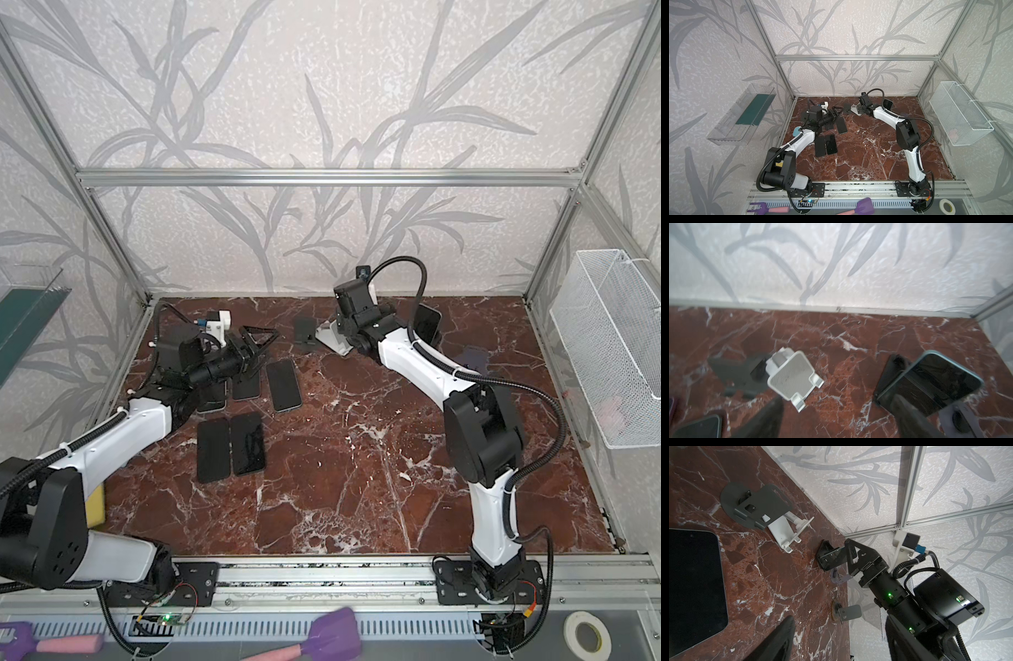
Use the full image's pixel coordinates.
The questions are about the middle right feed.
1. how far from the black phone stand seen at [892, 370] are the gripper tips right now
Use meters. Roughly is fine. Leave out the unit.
0.24
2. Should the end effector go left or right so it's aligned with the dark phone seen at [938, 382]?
right
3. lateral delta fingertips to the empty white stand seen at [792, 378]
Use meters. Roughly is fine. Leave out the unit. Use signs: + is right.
-0.07
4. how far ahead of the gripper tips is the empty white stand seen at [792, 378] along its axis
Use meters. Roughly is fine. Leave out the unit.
0.09
